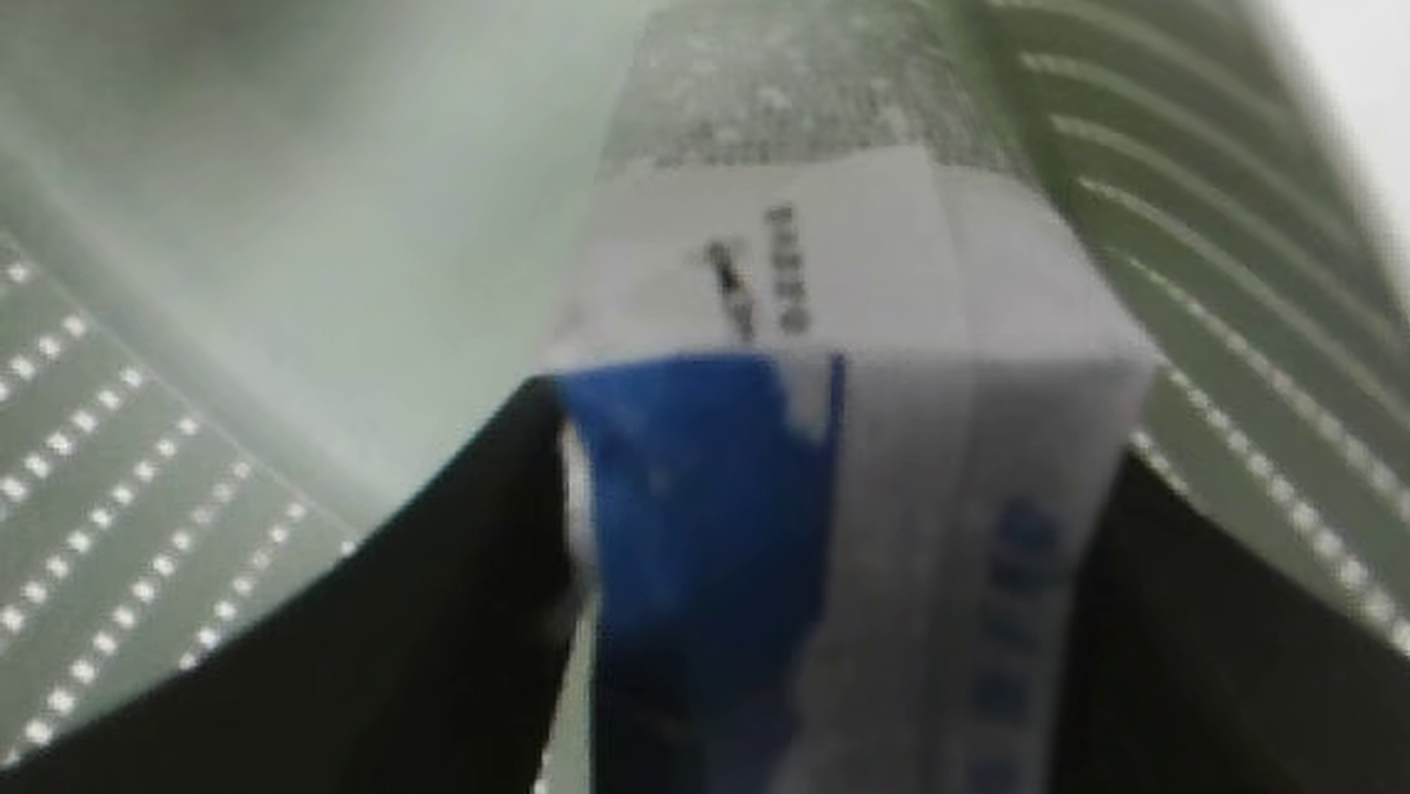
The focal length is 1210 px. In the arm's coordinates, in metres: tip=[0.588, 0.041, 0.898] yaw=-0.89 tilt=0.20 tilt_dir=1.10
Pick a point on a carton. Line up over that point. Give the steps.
Carton: at (817, 414)
Spot straight below the gripper: (785, 474)
Offset right in the picture ≈ 0.005 m
Offset up in the picture ≈ 0.020 m
Picture right, in the arm's axes = (cos(yaw), sin(yaw)) = (cos(-0.89), sin(-0.89)) = (0.629, -0.777)
Picture up, in the arm's axes = (-sin(yaw), cos(yaw)) = (0.777, 0.629)
Move = offset right * picture right + offset up * picture up = 0.005 * (0.629, -0.777) + 0.020 * (0.777, 0.629) = (0.019, 0.009) m
Target = tip + move = (0.588, 0.041) + (0.019, 0.009) = (0.607, 0.050) m
Length of the move = sqrt(0.019^2 + 0.009^2) = 0.021 m
Lined up already (within 0.02 m)? 0.021 >= 0.02, so no
